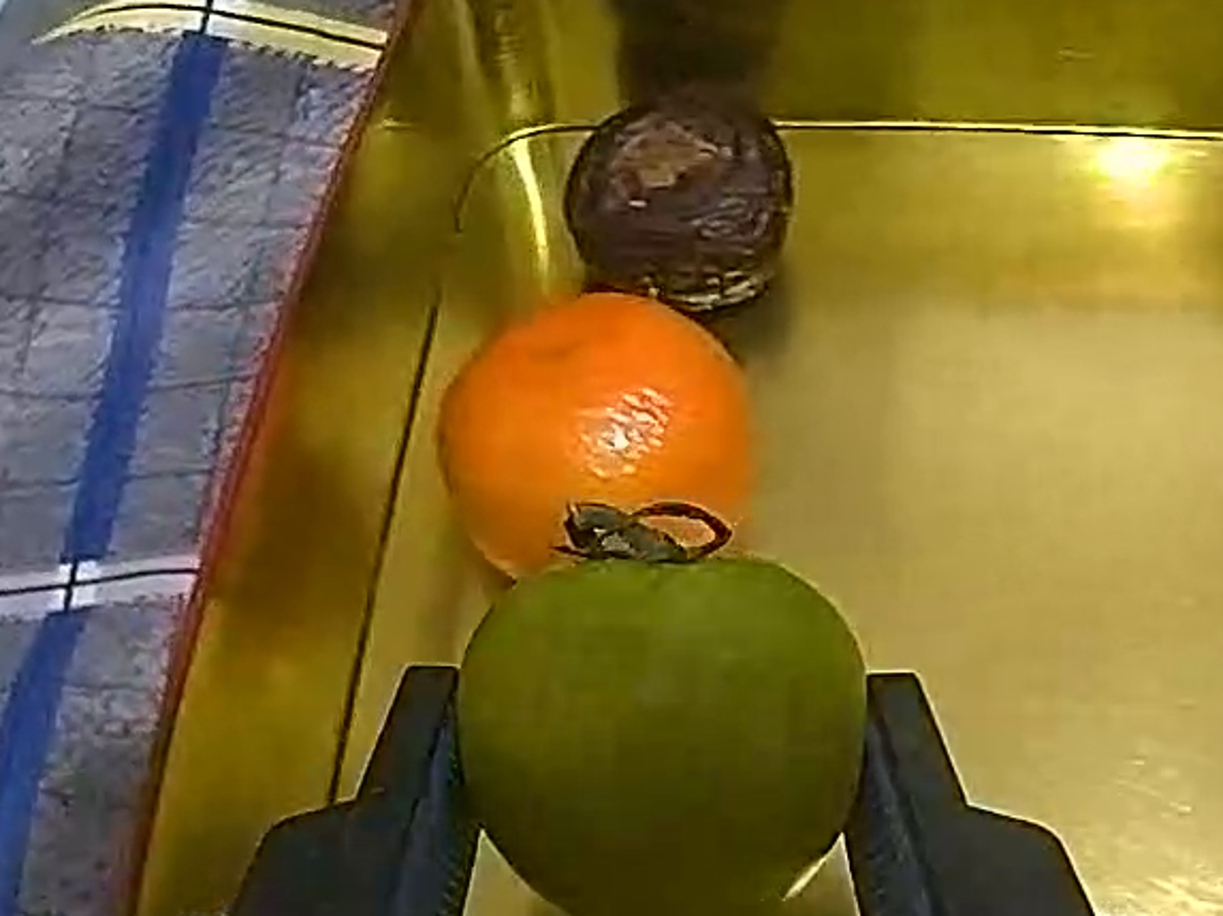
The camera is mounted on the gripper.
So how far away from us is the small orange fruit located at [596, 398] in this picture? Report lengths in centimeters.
15.4 centimeters
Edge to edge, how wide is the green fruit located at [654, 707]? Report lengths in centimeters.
3.5 centimeters
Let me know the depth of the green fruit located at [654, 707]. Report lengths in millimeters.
99 millimeters
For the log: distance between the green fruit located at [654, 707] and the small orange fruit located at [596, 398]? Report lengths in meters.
0.060 meters
